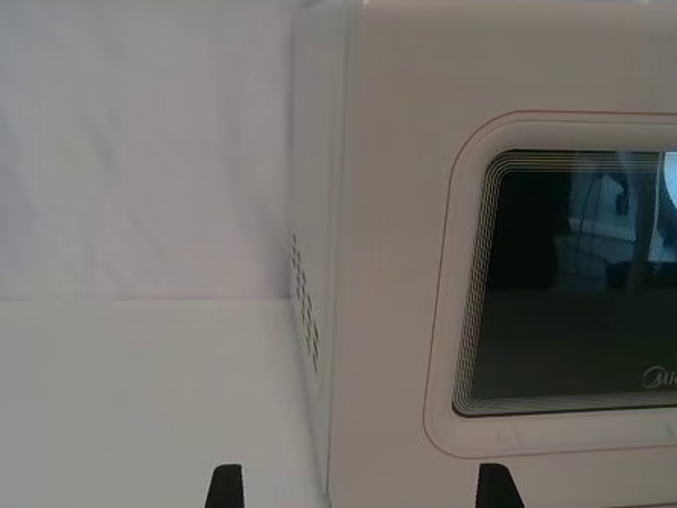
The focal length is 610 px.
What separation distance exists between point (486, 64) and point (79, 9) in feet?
1.252

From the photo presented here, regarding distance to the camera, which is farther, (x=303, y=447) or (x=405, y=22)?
(x=303, y=447)

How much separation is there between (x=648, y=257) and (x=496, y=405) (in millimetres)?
94

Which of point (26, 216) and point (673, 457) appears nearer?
point (673, 457)

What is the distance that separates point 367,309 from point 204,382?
238mm

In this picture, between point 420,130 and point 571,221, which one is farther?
point 571,221

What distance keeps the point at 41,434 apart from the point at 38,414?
0.079ft

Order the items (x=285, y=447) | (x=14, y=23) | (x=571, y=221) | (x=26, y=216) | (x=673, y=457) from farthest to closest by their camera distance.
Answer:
(x=26, y=216)
(x=14, y=23)
(x=285, y=447)
(x=673, y=457)
(x=571, y=221)

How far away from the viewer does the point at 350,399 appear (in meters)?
0.265

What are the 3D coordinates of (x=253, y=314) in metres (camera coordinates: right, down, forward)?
(-0.079, 0.056, 0.556)

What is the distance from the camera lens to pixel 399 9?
20.6 cm

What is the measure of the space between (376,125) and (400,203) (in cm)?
3.1

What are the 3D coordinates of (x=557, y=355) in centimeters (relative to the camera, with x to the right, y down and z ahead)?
(10.1, 4.7, 27.8)

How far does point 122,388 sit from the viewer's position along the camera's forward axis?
430 millimetres

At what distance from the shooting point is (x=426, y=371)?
10.44 inches

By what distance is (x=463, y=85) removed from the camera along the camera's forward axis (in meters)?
0.219

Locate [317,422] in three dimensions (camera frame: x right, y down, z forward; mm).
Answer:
(-12, 96, 343)

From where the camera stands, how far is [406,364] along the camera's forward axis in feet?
0.859

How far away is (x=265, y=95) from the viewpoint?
521mm

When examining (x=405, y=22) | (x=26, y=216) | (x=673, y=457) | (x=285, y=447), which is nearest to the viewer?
(x=405, y=22)

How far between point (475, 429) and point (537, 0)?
184 mm

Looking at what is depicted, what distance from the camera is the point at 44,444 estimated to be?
1.202 feet

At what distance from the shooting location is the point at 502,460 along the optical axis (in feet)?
0.952
